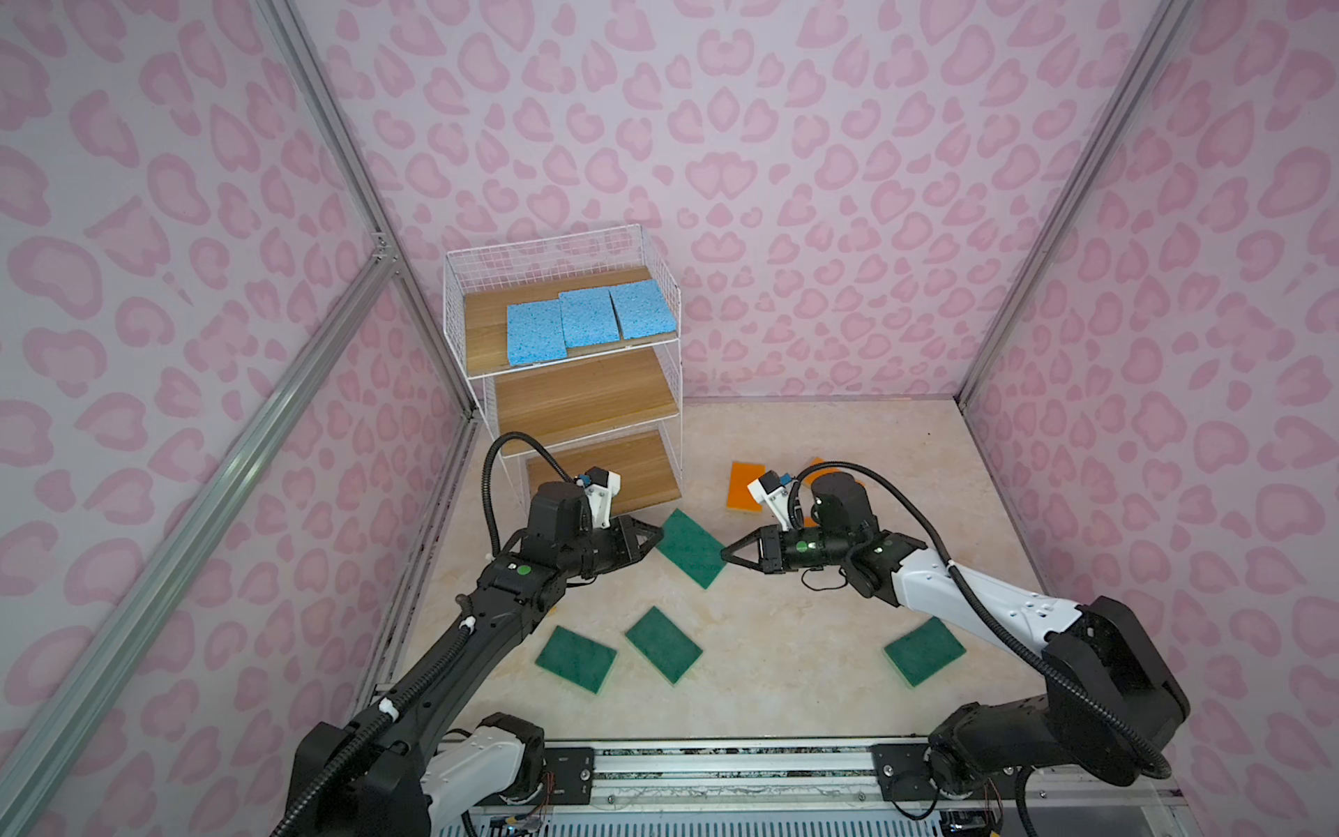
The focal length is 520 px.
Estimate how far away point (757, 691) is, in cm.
82.9
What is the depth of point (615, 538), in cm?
71.2
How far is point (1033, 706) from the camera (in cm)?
52.8
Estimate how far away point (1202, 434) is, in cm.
71.2
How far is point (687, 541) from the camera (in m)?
0.80
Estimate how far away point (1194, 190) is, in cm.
70.9
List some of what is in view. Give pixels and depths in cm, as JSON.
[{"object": "aluminium base rail", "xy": [613, 790], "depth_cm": 73.8}]
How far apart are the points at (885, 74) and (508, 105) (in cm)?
57.4
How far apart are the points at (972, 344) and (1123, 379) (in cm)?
34.7
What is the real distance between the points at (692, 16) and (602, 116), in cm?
18.6
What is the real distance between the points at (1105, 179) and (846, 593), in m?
0.80
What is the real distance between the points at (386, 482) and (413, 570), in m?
0.18
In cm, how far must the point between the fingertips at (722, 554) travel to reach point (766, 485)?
12.4
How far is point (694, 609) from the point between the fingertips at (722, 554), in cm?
17.2
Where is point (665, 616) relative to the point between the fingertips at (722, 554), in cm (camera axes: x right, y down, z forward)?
-9.0, 12.9, 10.4
